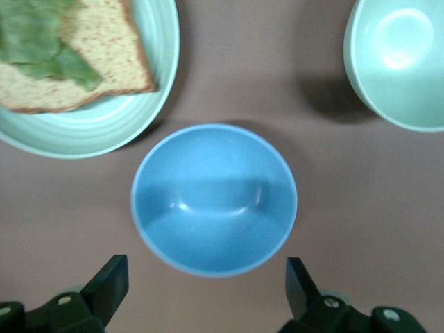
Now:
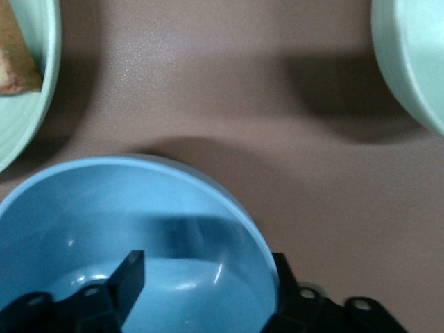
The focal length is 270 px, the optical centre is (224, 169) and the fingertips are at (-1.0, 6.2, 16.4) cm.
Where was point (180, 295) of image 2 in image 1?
[231, 220]
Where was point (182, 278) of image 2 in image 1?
[231, 210]
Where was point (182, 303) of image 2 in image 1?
[231, 224]
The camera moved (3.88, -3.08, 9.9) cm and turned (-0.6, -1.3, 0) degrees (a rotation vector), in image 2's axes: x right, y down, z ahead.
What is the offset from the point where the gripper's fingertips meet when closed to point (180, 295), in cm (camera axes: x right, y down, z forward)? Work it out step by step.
Same point in image 1: (231, 220)
Lens distortion: small
Without the rotation = (231, 220) rotated by (0.6, 1.3, 0) degrees = (237, 217)
Shift in y = 217 - 295 = -78 px
Pixels from centre = 217 - 169 = 48 px
Depth = (focal length * move down - pixels from centre * move ahead) / shift = (270 * (-3.08) - 48 * 9.9) / (-78) = (-831.6 - 475.2) / (-78) = -1306.8 / (-78) = 16.8 cm
Right of the camera = (x - centre x) * depth / focal length = (180 - 224) * 16.8 / 270 = -2.7 cm
Down from the camera = (y - centre y) * depth / focal length = (295 - 169) * 16.8 / 270 = 7.8 cm
From the fingertips = (right, down, depth) - fingertips = (-2.7, 7.8, 16.8) - (-1.0, 6.2, 16.4) = (-1.7, 1.6, 0.4) cm
Between the fingers? maybe
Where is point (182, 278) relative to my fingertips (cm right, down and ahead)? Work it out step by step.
Same point in image 1: (231, 210)
Lens distortion: small
Without the rotation = (231, 210) rotated by (0.6, 1.3, 0) degrees = (237, 207)
Shift in y = 207 - 278 = -71 px
Pixels from centre = 207 - 169 = 38 px
Depth = (focal length * move down - pixels from centre * move ahead) / shift = (270 * (-3.08) - 38 * 9.9) / (-71) = (-831.6 - 376.2) / (-71) = -1207.8 / (-71) = 17.0 cm
Right of the camera = (x - centre x) * depth / focal length = (182 - 224) * 17.0 / 270 = -2.6 cm
Down from the camera = (y - centre y) * depth / focal length = (278 - 169) * 17.0 / 270 = 6.9 cm
From the fingertips = (right, down, depth) - fingertips = (-2.6, 6.9, 17.0) - (-1.0, 6.2, 16.4) = (-1.6, 0.7, 0.6) cm
Between the fingers? maybe
